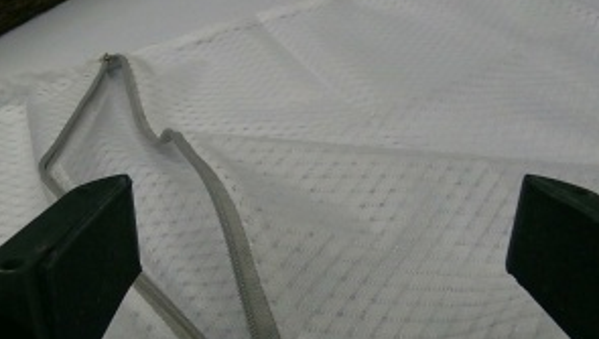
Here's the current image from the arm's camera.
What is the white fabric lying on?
The white fabric is lying on a pale, plain surface.
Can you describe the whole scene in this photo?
A white, mesh-like piece of fabric with a grey zipper-like strip lies spread over a pale surface. Two dark gripper fingers reach in from the left and right edges. A dark brown patch shows in the top left corner.
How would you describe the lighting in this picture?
Dim and soft
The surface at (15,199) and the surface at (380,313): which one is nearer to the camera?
the surface at (380,313)
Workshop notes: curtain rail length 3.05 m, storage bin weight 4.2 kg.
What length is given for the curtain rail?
The curtain rail is 3.05 m long.
